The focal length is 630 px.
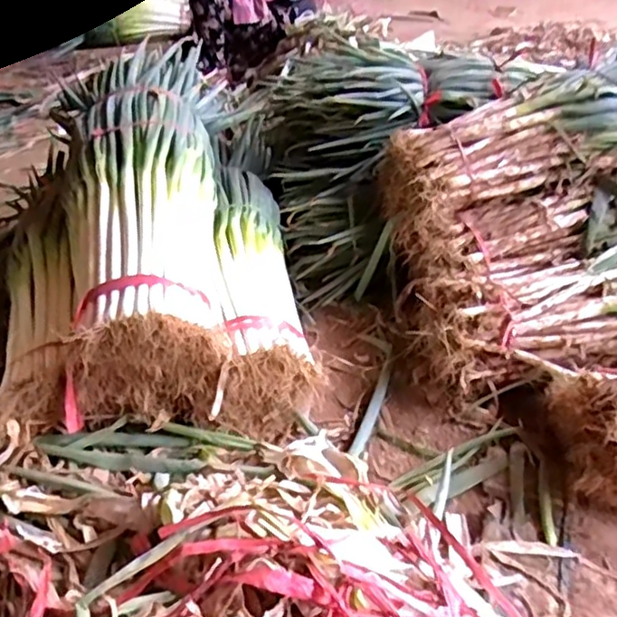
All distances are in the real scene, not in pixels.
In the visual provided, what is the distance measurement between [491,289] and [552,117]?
1.451ft

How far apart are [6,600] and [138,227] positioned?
591mm

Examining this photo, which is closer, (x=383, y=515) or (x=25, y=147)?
(x=383, y=515)

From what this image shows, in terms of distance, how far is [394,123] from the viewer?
58.01 inches

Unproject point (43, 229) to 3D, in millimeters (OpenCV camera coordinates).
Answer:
(-552, -165, 1311)

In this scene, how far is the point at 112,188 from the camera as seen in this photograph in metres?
1.134

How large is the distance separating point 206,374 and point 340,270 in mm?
547

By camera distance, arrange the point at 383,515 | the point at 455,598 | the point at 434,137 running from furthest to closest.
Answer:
1. the point at 434,137
2. the point at 383,515
3. the point at 455,598

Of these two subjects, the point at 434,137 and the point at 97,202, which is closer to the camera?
the point at 97,202

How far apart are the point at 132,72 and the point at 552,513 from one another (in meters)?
1.218

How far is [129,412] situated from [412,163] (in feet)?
2.438

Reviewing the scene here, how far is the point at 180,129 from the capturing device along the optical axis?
49.60 inches

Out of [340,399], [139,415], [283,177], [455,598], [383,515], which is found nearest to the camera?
[455,598]

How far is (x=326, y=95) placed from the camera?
4.705 feet

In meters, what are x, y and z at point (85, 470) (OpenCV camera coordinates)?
(-0.361, 0.263, 1.019)

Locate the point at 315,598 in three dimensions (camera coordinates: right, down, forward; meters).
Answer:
(0.007, 0.306, 0.664)

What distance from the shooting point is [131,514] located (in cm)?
87.3

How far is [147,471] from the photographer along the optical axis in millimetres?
1010

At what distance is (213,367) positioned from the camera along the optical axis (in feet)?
3.344

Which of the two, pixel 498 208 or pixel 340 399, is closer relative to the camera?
pixel 340 399

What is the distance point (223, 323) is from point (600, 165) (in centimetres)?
87.9

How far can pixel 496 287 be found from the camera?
1.143 metres

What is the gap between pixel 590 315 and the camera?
1103mm
